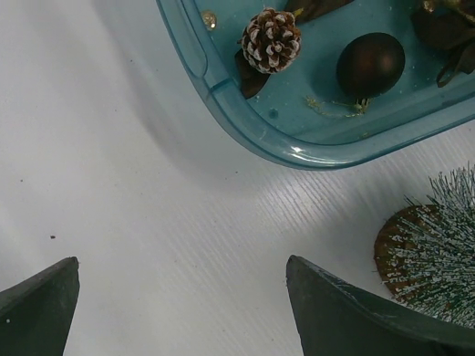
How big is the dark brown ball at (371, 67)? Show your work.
Actual size ≈ 4.5 cm
Endpoints: (358, 37), (382, 92)
Size in the image = √((382 − 358)² + (92 − 37)²) = 60 px
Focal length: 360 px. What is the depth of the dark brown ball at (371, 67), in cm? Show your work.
Distance from the camera = focal length × actual size ÷ size in the image = 360 × 4.5 ÷ 60 = 27.0 cm
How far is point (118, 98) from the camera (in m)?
0.29
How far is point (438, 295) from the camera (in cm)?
23.1
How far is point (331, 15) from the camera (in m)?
0.30
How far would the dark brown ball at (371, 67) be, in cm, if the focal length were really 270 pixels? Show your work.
Distance from the camera = focal length × actual size ÷ size in the image = 270 × 4.5 ÷ 60 = 20.2 cm
